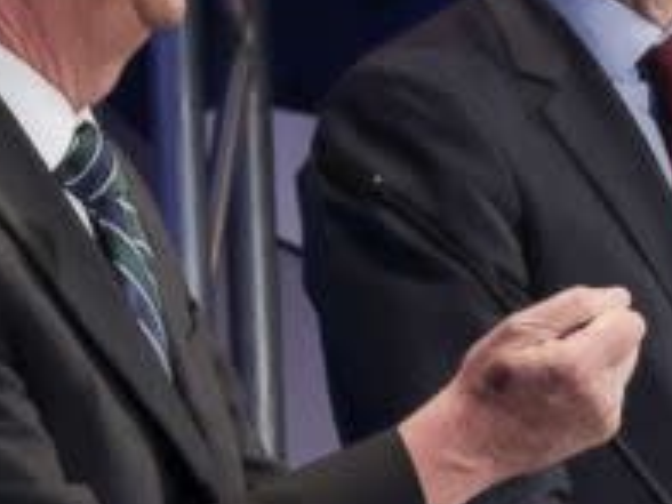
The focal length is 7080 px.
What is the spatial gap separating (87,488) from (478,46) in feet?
8.10

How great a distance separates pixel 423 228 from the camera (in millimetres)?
7489

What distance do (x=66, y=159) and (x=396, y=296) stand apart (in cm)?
129

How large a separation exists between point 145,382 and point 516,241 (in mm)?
1853

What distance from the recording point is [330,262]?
300 inches

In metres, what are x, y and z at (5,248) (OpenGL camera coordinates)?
(-0.27, 0.00, -5.75)

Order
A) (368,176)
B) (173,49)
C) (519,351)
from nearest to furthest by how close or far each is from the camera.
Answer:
(519,351) → (368,176) → (173,49)

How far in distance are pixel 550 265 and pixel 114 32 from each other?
1492 millimetres

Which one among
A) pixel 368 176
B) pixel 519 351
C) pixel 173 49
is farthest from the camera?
pixel 173 49

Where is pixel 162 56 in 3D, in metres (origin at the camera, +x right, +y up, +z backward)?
(-0.30, 0.34, -12.19)

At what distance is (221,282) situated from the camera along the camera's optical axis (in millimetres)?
12556

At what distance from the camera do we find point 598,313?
5591 mm

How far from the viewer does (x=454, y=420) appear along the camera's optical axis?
18.4ft

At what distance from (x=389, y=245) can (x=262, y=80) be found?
5.03 metres

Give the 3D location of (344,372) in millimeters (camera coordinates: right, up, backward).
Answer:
(9, -130, -7666)

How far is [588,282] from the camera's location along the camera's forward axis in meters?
7.67

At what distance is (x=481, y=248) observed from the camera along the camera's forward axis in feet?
24.7

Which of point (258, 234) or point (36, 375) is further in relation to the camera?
point (258, 234)

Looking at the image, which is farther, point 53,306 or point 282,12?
point 282,12

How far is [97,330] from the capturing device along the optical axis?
580 centimetres

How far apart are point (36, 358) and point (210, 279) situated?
21.2 ft

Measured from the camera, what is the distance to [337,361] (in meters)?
7.68
